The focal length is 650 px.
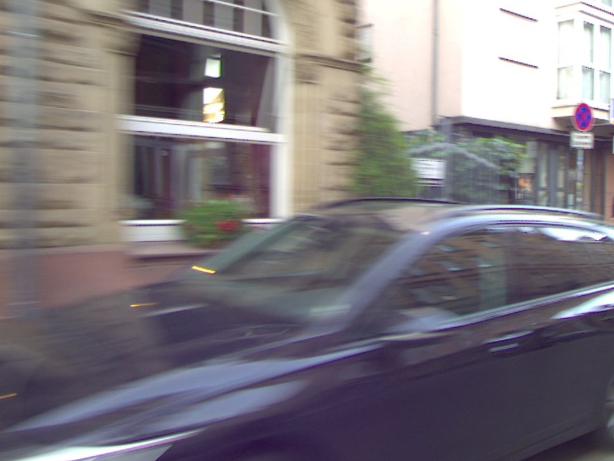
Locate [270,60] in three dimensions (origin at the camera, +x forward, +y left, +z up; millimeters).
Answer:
(7360, 402, 1850)

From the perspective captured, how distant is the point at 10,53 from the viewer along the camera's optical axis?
524cm

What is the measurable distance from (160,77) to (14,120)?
5234mm

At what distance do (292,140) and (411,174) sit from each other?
4.62 feet

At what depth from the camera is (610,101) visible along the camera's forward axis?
17.6 m

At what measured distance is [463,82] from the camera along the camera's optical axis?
1572cm

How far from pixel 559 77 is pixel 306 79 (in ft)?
44.5

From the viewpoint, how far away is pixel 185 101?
9834 millimetres

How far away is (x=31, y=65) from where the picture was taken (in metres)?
5.29

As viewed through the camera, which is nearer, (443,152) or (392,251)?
(392,251)

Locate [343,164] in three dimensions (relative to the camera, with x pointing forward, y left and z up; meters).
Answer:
(7.19, -0.42, 0.70)

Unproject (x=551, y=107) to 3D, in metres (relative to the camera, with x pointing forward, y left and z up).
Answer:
(17.85, -6.96, 3.34)

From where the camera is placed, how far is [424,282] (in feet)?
15.6

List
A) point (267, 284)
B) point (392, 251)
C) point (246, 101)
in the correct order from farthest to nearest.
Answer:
point (246, 101)
point (267, 284)
point (392, 251)

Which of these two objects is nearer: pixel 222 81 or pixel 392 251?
pixel 392 251

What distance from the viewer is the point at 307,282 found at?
4.30 m

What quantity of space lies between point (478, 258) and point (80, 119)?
362 centimetres

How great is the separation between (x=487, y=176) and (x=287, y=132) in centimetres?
323

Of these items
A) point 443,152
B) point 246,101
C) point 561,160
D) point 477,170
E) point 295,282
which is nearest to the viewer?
point 295,282

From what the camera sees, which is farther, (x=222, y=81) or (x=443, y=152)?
(x=443, y=152)

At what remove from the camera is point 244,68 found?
7238mm

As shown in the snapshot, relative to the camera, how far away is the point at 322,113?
7050 millimetres

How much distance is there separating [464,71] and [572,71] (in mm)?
4191
